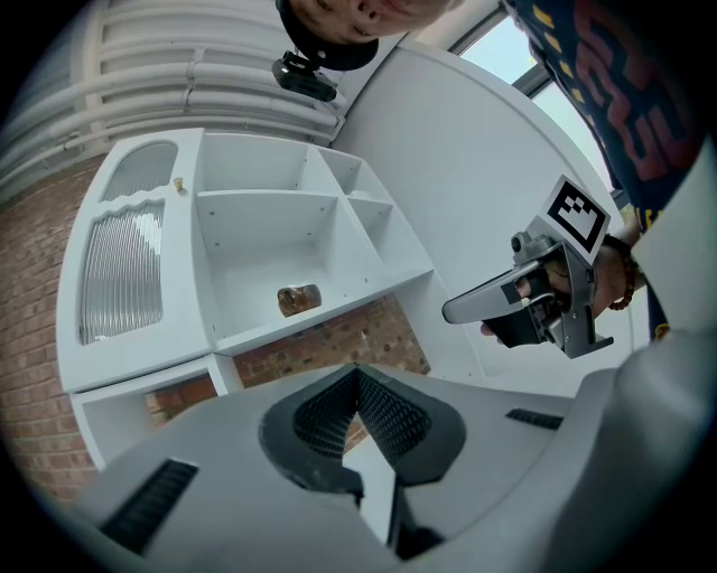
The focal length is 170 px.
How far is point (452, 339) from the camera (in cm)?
63.6
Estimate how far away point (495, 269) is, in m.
0.691
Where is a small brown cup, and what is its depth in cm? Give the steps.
Location: (299, 299)
Edge pixels: (278, 305), (318, 291)
Size in the image = √((318 - 278)² + (305 - 291)²) = 42 px
True size ≈ 9.4 cm
Distance = focal length × true size / size in the image = 170 × 9.4 / 42 = 38.0 cm
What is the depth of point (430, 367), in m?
0.745
